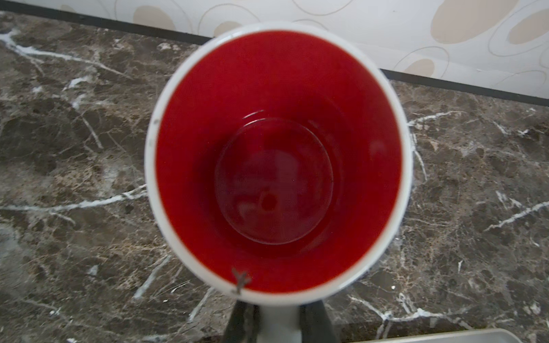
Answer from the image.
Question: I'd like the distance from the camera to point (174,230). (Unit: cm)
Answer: Approx. 6.9 cm.

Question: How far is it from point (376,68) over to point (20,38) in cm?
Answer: Approx. 40.4 cm.

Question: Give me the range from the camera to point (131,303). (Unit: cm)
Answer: Approx. 21.6 cm.

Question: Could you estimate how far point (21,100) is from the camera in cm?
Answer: Approx. 24.8 cm.

